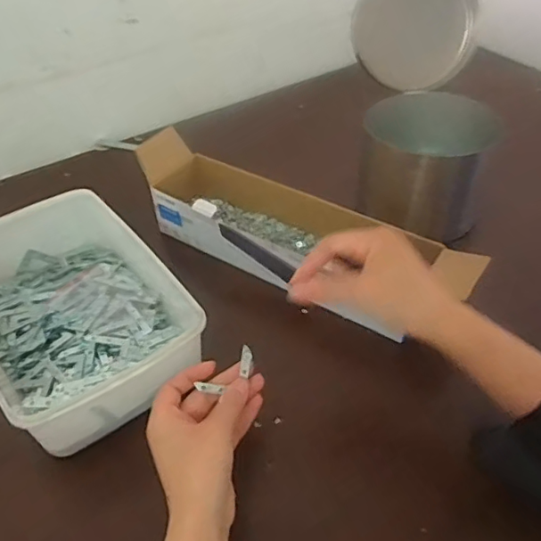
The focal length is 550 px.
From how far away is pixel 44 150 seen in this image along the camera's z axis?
0.831m

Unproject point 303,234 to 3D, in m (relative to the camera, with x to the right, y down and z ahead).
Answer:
(0.039, -0.042, 0.645)

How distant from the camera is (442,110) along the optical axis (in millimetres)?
689

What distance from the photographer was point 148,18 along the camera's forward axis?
2.619ft

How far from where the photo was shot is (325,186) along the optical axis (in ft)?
3.108

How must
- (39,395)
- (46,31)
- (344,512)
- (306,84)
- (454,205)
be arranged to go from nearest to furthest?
(344,512) < (39,395) < (454,205) < (46,31) < (306,84)

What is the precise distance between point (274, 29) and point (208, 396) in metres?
0.700

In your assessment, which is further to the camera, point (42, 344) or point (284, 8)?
point (284, 8)

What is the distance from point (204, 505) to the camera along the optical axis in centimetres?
36.6

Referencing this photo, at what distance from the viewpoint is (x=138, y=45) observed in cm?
81.0

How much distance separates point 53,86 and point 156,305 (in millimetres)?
420

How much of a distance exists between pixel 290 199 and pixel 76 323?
0.902 feet

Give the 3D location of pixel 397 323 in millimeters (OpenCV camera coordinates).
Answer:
(96, 40, 413)

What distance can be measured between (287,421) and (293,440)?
0.065 ft

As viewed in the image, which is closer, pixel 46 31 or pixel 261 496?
pixel 261 496

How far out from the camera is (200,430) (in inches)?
15.60

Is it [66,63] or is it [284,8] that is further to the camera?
[284,8]

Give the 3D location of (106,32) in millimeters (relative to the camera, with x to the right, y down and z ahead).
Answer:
(-234, -339, 778)

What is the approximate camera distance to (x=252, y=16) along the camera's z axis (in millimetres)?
897

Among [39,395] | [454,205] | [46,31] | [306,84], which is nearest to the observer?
[39,395]

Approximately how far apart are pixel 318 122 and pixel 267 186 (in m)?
0.304

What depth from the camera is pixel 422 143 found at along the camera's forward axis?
0.715m

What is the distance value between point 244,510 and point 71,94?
647mm
